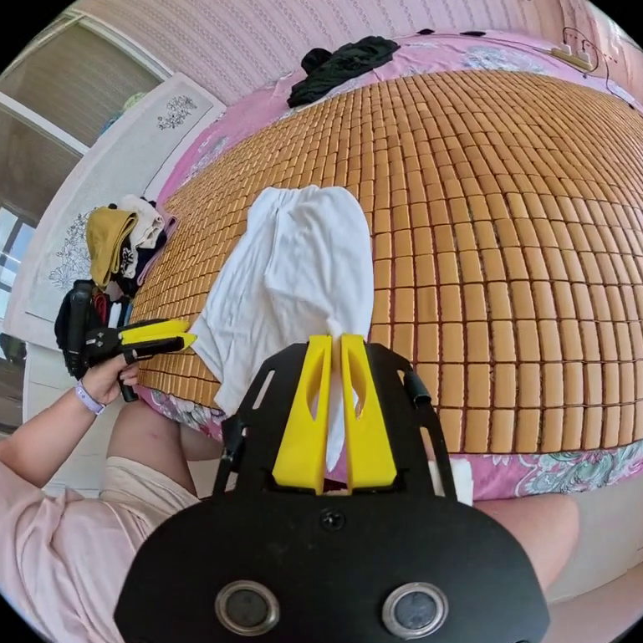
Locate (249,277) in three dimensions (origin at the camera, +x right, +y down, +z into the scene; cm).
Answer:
(-10.2, -6.3, 32.3)

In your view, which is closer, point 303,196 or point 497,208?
point 497,208

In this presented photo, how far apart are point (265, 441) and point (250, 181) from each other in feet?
1.77

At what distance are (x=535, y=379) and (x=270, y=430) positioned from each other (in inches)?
7.86

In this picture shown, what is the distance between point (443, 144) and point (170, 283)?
59.2 centimetres

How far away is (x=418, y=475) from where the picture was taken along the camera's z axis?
5.3 cm

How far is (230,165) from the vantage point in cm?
58.4

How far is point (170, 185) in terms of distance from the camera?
898 millimetres

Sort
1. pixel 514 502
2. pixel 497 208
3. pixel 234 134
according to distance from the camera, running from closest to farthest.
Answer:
pixel 514 502 < pixel 497 208 < pixel 234 134

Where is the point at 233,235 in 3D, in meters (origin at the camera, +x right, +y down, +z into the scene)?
(-0.164, -0.161, 0.407)

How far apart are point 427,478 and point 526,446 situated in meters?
0.16

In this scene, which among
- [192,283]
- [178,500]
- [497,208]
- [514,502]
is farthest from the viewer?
[192,283]

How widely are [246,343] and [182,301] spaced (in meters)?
0.24

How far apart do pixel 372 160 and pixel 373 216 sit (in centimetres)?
12.4

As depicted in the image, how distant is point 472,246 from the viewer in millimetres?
196

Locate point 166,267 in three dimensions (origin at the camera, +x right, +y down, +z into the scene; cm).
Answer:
(-41.5, -14.7, 54.8)

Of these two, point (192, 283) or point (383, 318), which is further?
point (192, 283)

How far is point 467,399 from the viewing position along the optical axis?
16.0 centimetres

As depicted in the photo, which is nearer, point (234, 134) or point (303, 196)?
point (303, 196)

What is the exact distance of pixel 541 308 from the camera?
0.485ft

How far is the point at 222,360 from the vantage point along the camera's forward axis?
30.3 cm

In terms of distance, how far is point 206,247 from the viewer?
1.485 ft

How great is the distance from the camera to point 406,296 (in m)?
0.21
